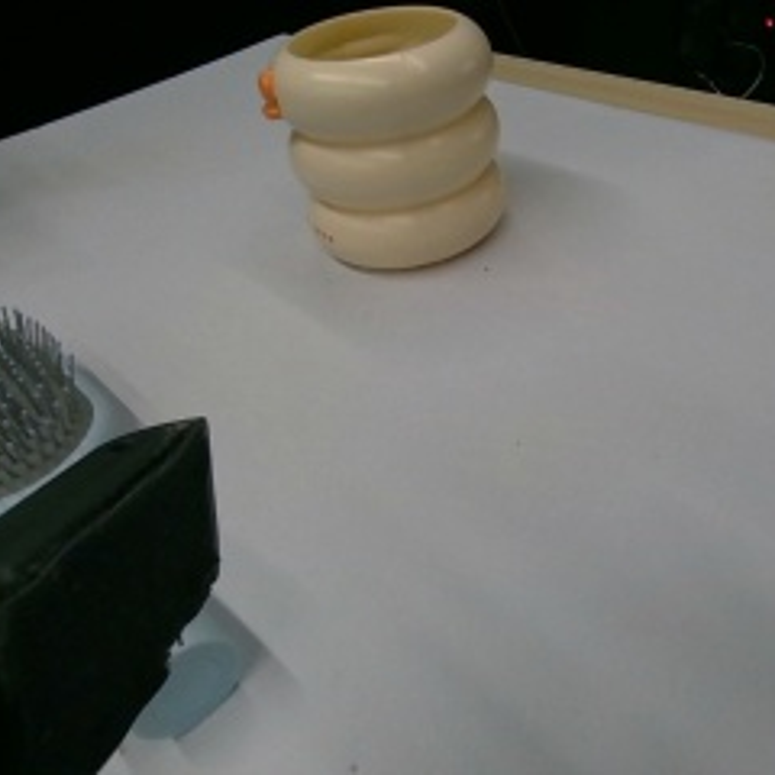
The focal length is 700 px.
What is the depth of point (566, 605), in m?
0.206
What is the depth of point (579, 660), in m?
0.193
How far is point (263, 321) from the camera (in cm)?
33.2
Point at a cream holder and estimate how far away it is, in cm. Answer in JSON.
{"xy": [376, 79], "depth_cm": 28.8}
